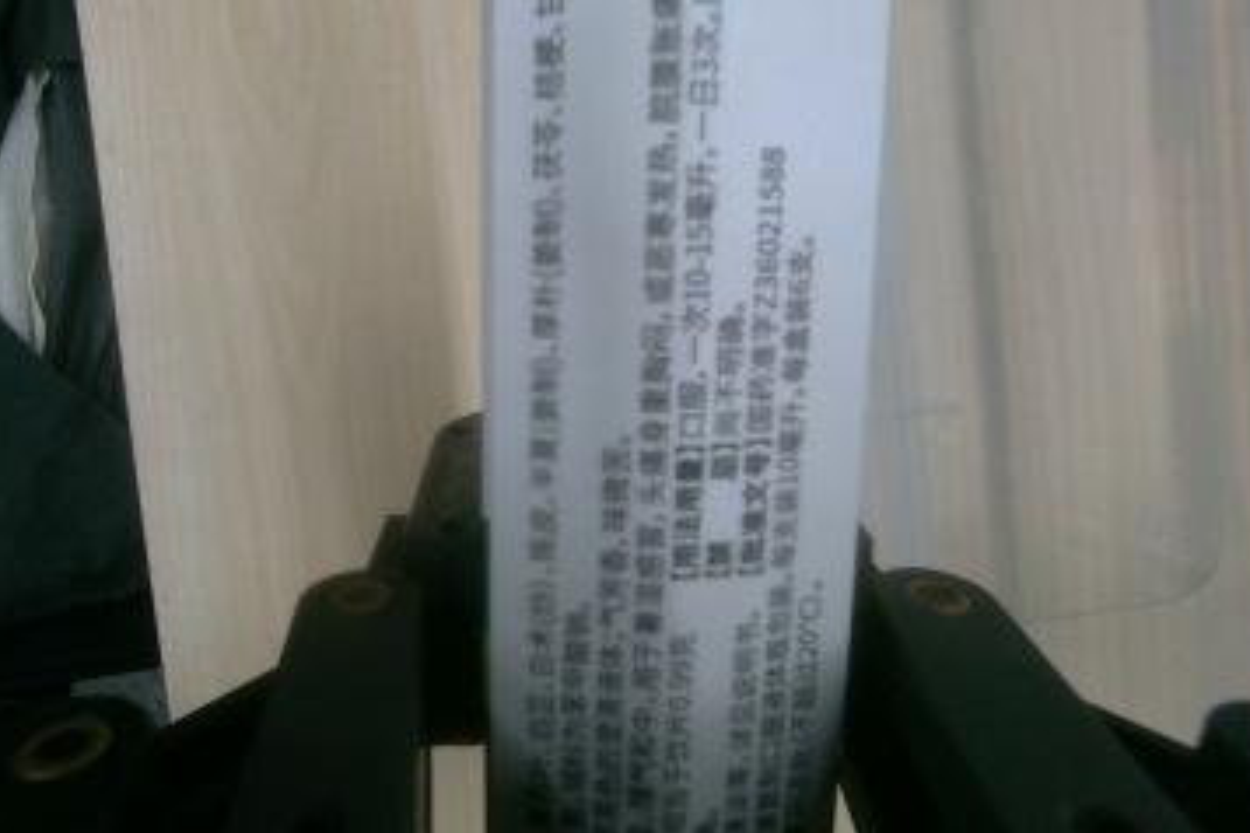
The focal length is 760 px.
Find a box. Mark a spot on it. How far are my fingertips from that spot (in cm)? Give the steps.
Where the fingertips would meet: at (591, 464), depth: about 11.2 cm
Box: at (684, 264), depth: about 5.9 cm
Forward = object depth - fingertip depth = 5.9 - 11.2 = -5.3 cm
Right of the fingertips: about 0.3 cm
Down from the fingertips: about -1.9 cm
Total distance = sqrt(forward^2 + right^2 + down^2) = sqrt((-5.3)^2 + 0.3^2 + (-1.9)^2) = 5.6 cm
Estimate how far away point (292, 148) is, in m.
0.255
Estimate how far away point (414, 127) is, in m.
0.257
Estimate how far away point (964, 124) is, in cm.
27.0
